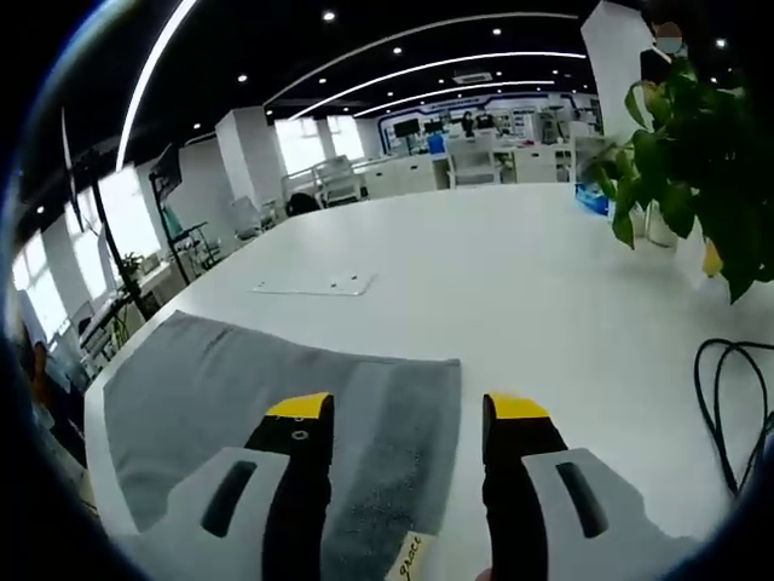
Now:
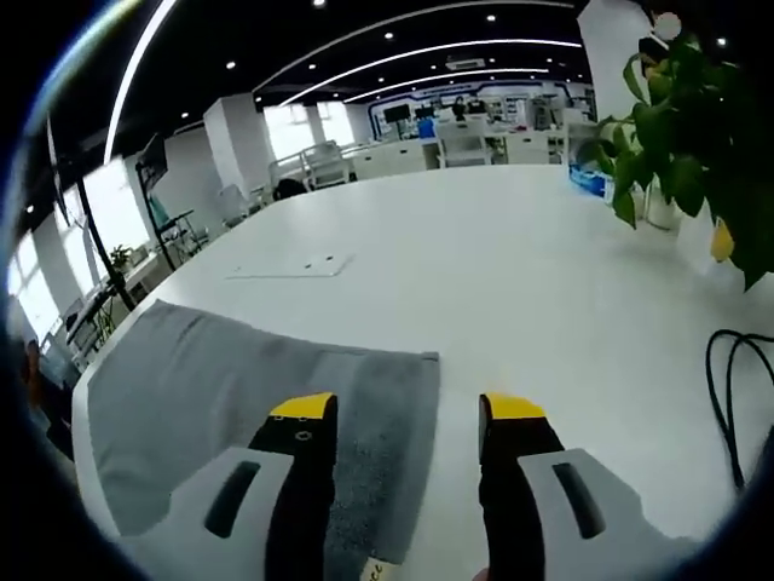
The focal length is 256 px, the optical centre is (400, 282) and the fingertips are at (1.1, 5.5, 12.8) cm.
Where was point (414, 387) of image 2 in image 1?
[439, 391]
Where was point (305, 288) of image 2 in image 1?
[331, 305]
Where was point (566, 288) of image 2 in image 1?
[570, 305]
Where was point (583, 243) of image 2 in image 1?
[587, 261]
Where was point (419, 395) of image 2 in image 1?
[444, 398]
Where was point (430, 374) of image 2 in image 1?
[453, 379]
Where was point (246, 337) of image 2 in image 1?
[277, 348]
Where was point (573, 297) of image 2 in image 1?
[576, 312]
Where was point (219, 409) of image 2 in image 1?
[252, 414]
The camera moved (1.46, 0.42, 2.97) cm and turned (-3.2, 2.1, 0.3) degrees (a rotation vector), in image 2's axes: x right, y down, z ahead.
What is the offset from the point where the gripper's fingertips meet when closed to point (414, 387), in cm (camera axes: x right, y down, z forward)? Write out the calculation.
Match in image 1: (439, 391)
Lens distortion: too large to triangulate
Estimated depth ≈ 16.0 cm
Right of the camera ≈ 0.9 cm
Down from the camera ≈ 7.0 cm
Offset = (right, down, depth) - fingertips = (0.9, 7.0, 16.0) - (1.1, 5.5, 12.8) = (-0.2, 1.5, 3.2) cm
Would closing now pinch that exact spot? no
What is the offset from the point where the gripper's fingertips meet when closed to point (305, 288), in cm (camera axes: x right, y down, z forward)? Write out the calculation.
Match in image 1: (331, 305)
Lens distortion: too large to triangulate
Estimated depth ≈ 30.2 cm
Right of the camera ≈ -11.8 cm
Down from the camera ≈ 0.8 cm
Offset = (right, down, depth) - fingertips = (-11.8, 0.8, 30.2) - (1.1, 5.5, 12.8) = (-12.9, -4.7, 17.4) cm
Would closing now pinch that exact spot? no
